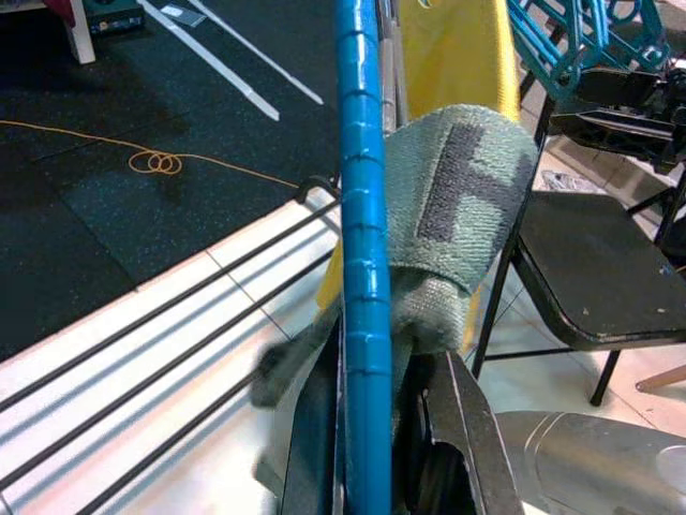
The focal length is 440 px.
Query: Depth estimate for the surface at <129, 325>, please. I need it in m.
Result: 0.839
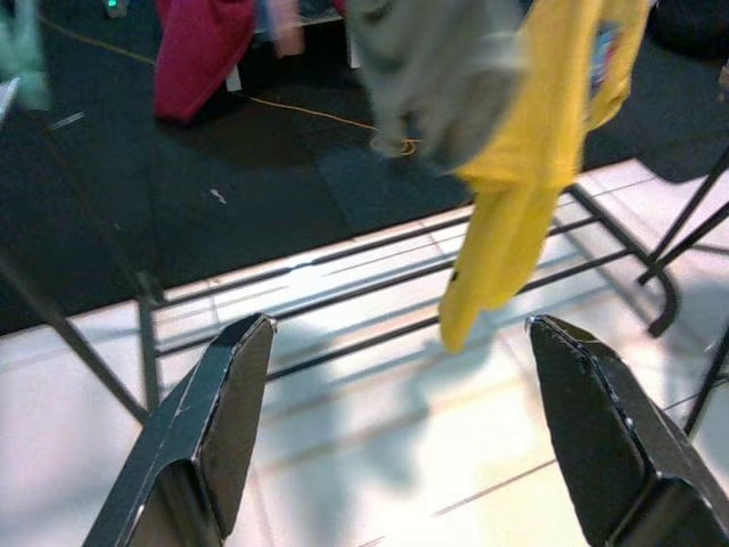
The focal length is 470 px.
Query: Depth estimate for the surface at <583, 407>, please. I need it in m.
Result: 0.084
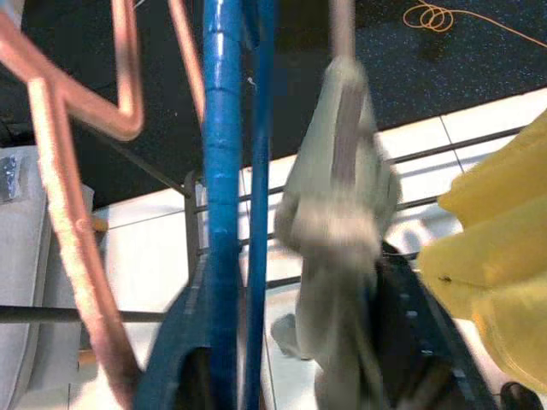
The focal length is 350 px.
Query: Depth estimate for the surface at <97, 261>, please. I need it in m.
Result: 0.099
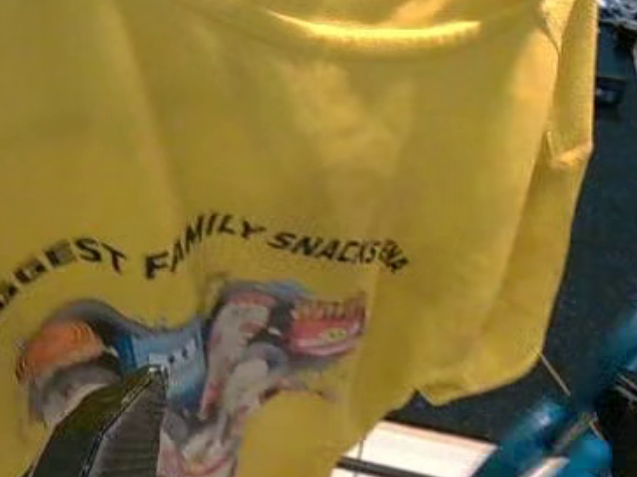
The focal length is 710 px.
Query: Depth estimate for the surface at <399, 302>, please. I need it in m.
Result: 0.398
